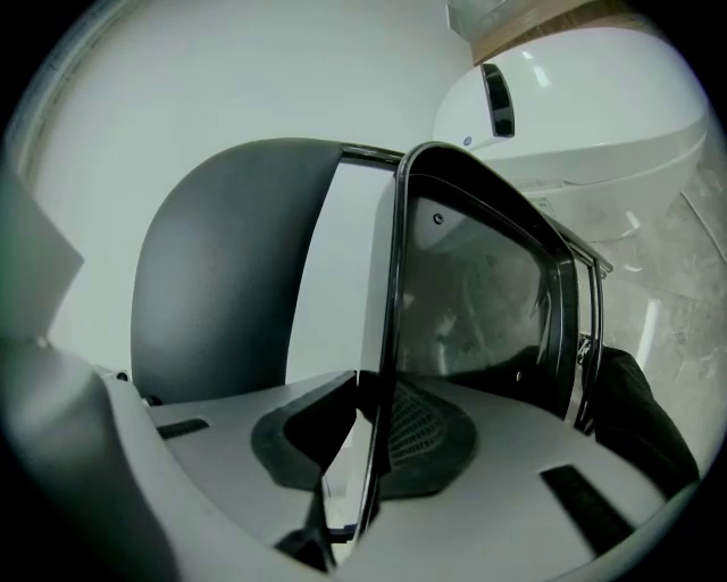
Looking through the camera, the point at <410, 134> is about 46.4 centimeters away.
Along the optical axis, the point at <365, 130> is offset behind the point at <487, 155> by 18.0 centimeters.
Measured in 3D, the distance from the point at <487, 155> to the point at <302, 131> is 47.1 centimeters.
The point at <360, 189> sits 45.1 centimeters from the camera.
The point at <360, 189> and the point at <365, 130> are 20.8 centimeters apart.
